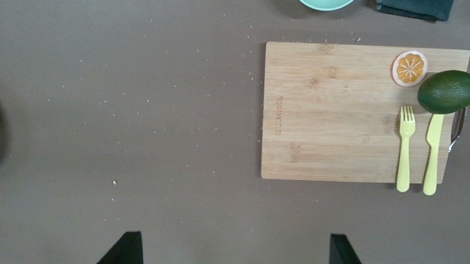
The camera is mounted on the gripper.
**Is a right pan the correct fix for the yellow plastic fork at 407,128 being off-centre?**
yes

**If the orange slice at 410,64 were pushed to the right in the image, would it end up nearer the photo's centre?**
no

